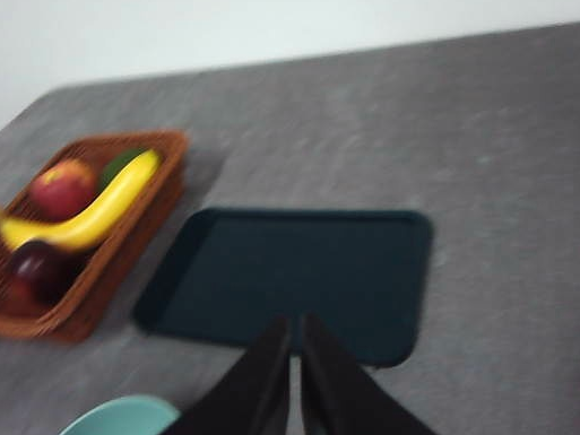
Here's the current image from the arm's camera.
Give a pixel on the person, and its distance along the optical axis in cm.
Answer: Person not found.
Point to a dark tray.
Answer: (295, 267)
